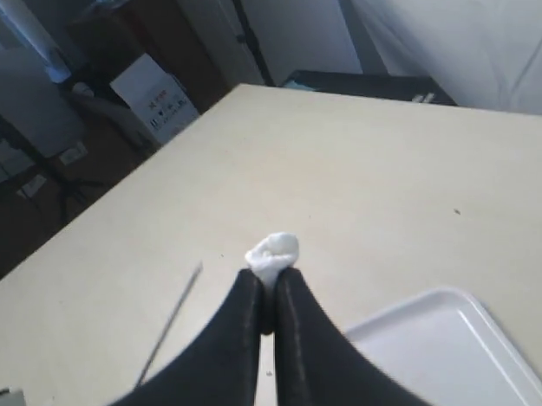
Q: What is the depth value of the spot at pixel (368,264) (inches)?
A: 18.8 in from the camera.
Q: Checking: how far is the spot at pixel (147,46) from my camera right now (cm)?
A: That's 179.6 cm.
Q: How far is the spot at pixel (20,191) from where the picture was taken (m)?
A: Roughly 1.712 m from the viewpoint.
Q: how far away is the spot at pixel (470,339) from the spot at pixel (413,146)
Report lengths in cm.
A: About 29.0 cm.
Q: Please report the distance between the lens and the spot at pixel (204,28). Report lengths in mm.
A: Maybe 1833 mm.
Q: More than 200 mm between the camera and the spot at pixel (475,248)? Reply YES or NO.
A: YES
